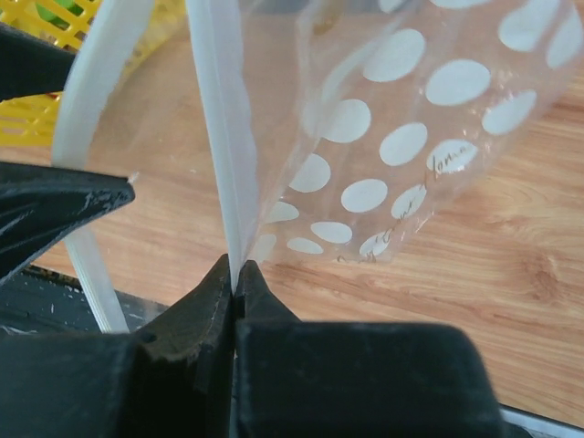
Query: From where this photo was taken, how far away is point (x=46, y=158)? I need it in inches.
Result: 15.5 inches
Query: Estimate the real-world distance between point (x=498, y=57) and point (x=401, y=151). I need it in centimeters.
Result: 10.5 centimeters
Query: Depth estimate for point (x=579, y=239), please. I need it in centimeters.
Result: 34.3 centimeters
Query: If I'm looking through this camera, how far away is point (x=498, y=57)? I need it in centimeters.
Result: 33.5 centimeters
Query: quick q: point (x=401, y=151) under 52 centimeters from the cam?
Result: Yes
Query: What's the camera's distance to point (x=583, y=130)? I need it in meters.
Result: 0.340 meters
